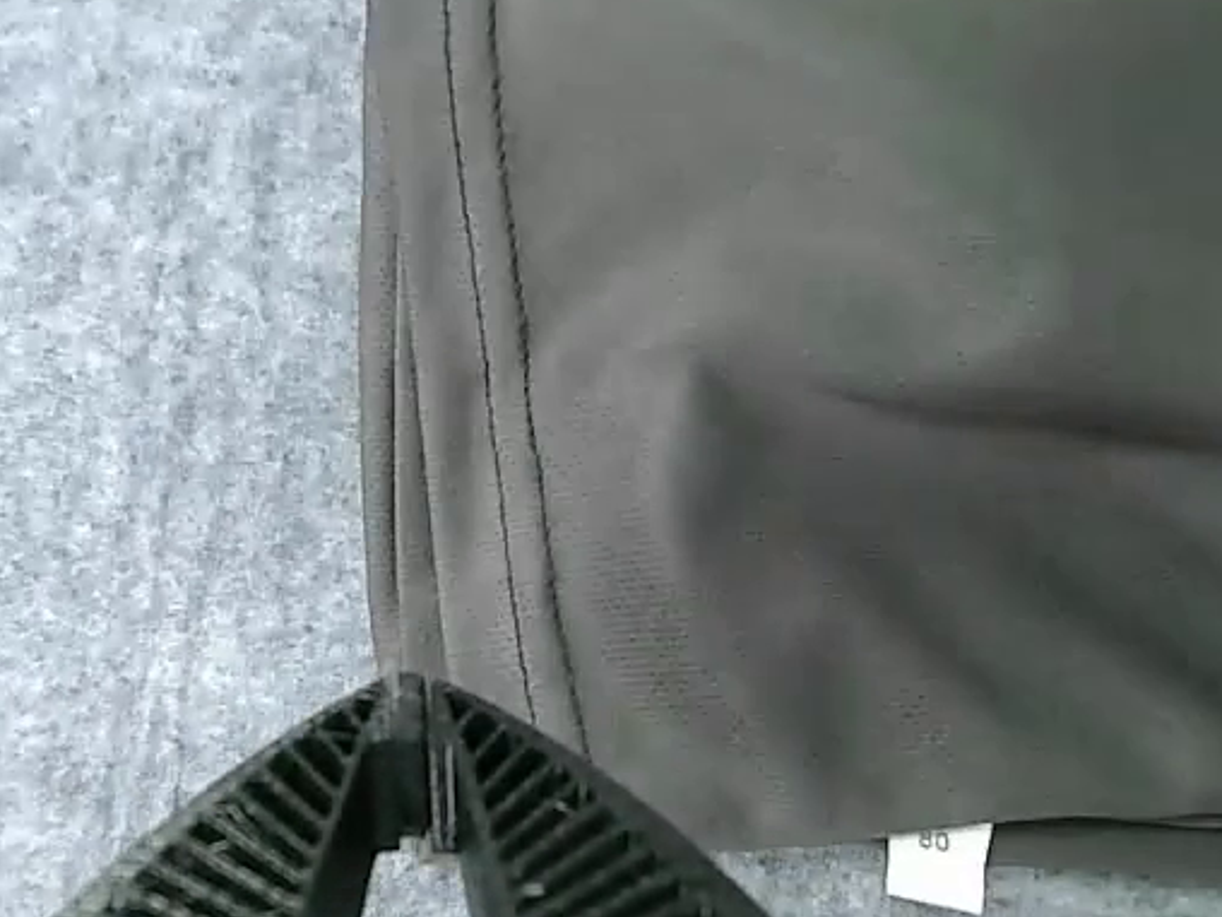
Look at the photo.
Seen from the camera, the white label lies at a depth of 17.1 centimeters.
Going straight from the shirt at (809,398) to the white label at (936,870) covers 7.7 centimeters.
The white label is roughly 1.5 centimeters across.
